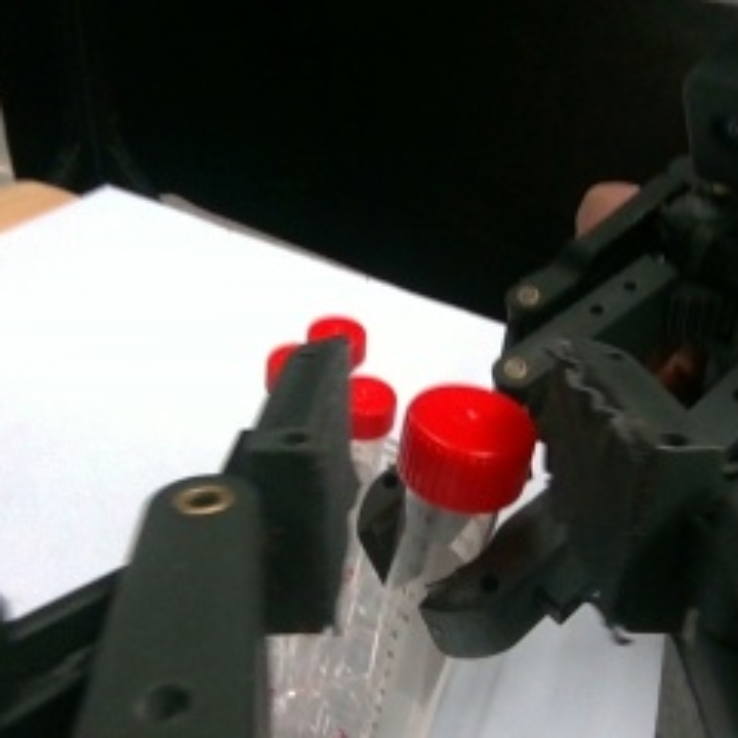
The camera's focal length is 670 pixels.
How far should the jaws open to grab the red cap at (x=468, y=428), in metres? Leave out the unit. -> 0.020
